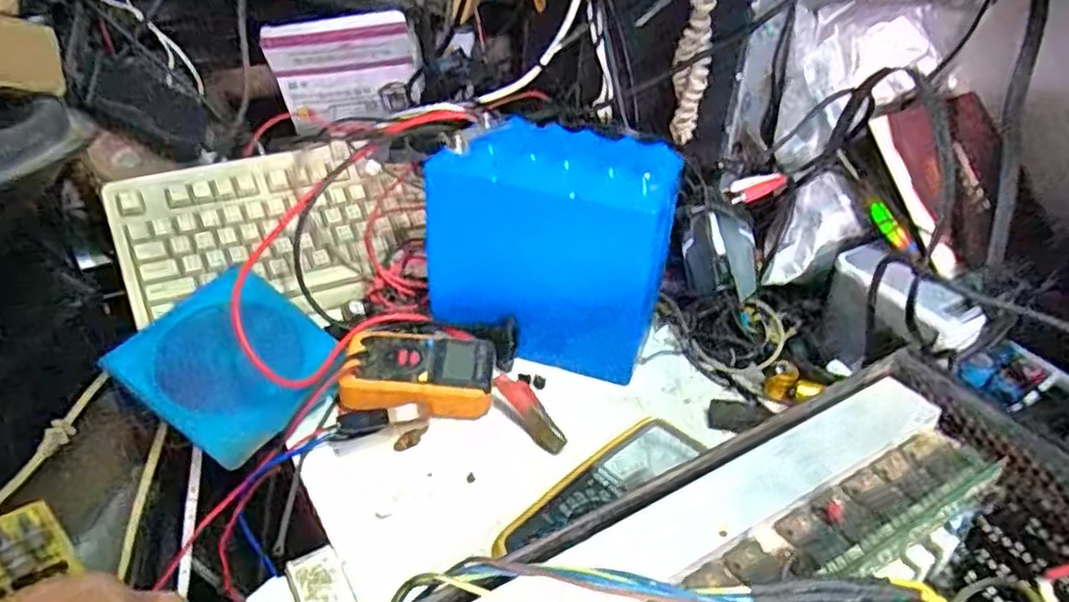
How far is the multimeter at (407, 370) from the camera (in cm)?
55.9
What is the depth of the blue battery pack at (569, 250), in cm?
59.5
